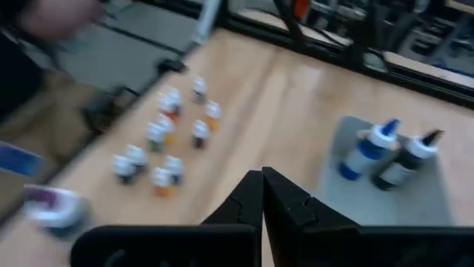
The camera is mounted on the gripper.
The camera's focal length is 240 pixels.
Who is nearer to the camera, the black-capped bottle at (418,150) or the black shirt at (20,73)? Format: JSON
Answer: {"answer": "black-capped bottle"}
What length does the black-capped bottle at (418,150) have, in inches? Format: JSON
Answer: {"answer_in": 4.4}
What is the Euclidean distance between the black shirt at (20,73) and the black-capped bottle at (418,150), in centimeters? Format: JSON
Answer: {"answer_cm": 86.1}
